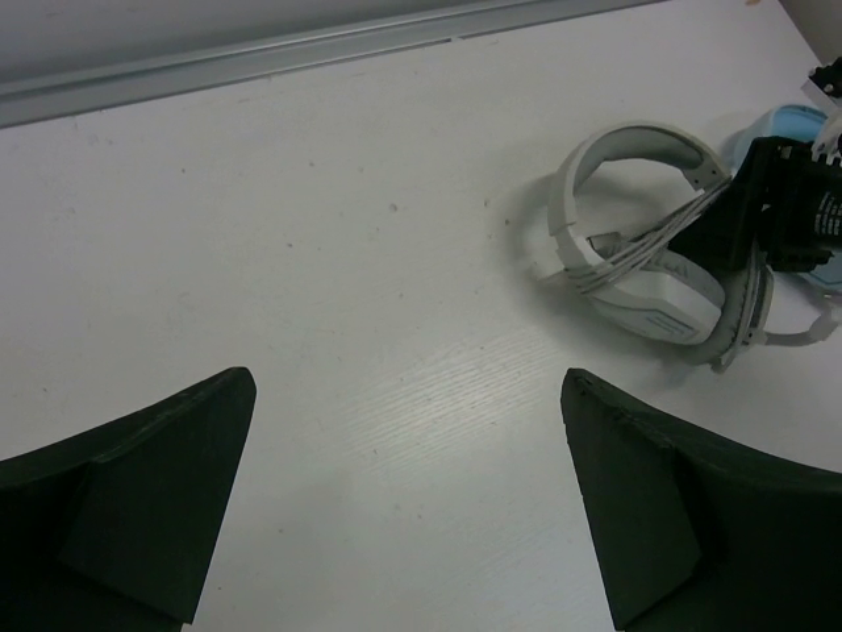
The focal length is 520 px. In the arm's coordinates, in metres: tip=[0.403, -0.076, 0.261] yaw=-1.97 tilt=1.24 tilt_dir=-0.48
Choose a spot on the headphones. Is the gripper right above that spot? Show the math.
Headphones: pixel (647, 289)
Going straight down, the gripper lands at: (343, 457)
Gap right in the picture: about 0.223 m
Gap up in the picture: about 0.122 m
Picture right, in the arm's axes = (cos(yaw), sin(yaw)) = (cos(-1.97), sin(-1.97)) = (-0.389, -0.921)
Picture up, in the arm's axes = (-sin(yaw), cos(yaw)) = (0.921, -0.389)
Move = gap right * picture right + gap up * picture up = 0.223 * (-0.389, -0.921) + 0.122 * (0.921, -0.389) = (0.026, -0.253) m
New position = tip + move = (0.403, -0.076) + (0.026, -0.253) = (0.429, -0.329) m
Distance to move = sqrt(0.026^2 + (-0.253)^2) = 0.254 m
Lined up (within 0.02 m)? 0.254 >= 0.02, so no
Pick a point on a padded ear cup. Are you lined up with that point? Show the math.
Padded ear cup: pixel (667, 262)
Going straight down, the gripper lands at: (343, 457)
Gap right in the picture: about 0.243 m
Gap up in the picture: about 0.146 m
Picture right, in the arm's axes = (cos(yaw), sin(yaw)) = (cos(-1.97), sin(-1.97)) = (-0.389, -0.921)
Picture up, in the arm's axes = (-sin(yaw), cos(yaw)) = (0.921, -0.389)
Move = gap right * picture right + gap up * picture up = 0.243 * (-0.389, -0.921) + 0.146 * (0.921, -0.389) = (0.040, -0.281) m
New position = tip + move = (0.403, -0.076) + (0.040, -0.281) = (0.443, -0.357) m
Distance to move = sqrt(0.040^2 + (-0.281)^2) = 0.284 m
Lined up (within 0.02 m)? 0.284 >= 0.02, so no
